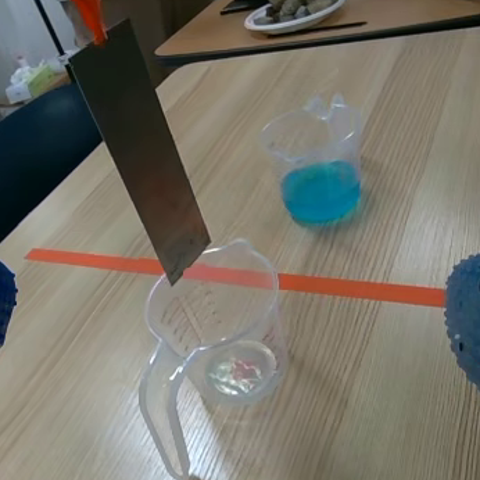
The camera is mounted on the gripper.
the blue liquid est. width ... 0.072 metres.
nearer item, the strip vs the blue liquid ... The strip.
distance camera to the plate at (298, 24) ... 0.923 metres.
